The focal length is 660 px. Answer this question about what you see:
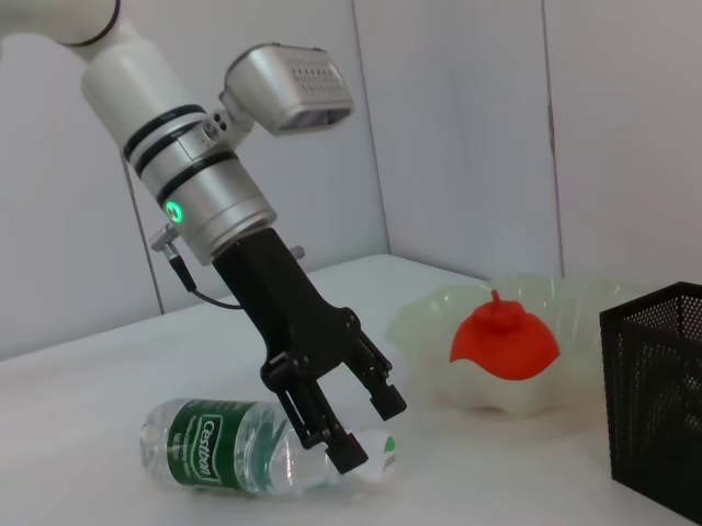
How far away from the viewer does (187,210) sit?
377 millimetres

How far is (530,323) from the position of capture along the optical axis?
0.524 metres

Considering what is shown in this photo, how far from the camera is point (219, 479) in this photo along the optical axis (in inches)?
17.14

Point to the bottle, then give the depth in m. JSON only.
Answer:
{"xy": [236, 460], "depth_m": 0.427}

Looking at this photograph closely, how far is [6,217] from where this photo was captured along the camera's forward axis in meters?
0.822

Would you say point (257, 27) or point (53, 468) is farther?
point (257, 27)

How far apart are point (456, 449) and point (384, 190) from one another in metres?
0.610

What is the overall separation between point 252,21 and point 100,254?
0.372 meters

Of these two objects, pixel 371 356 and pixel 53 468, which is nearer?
pixel 371 356

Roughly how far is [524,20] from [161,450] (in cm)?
51.8

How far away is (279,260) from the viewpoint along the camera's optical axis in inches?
14.87

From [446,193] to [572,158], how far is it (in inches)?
9.21

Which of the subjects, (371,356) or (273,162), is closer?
(371,356)

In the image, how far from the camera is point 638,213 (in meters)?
0.605

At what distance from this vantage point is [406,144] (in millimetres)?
932

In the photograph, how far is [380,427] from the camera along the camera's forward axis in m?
0.519

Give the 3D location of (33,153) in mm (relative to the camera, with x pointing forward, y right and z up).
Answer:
(819, -397, 135)

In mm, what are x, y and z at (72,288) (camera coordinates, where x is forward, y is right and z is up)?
(873, -372, -32)
